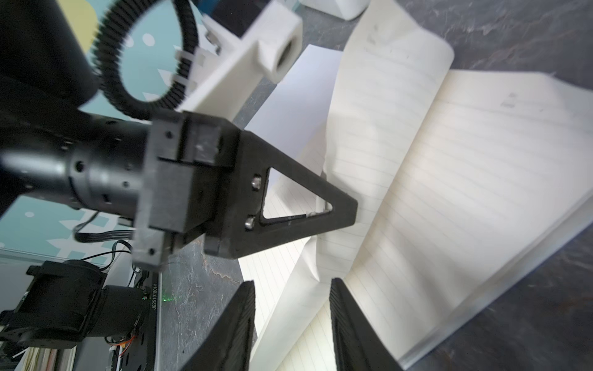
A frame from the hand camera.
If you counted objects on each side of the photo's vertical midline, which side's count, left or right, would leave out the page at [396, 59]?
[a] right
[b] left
[b]
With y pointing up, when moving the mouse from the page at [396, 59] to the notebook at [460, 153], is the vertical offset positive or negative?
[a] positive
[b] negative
[b]
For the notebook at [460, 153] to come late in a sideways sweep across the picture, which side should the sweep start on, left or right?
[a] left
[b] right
[a]
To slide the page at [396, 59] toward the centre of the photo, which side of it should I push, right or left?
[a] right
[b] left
[a]
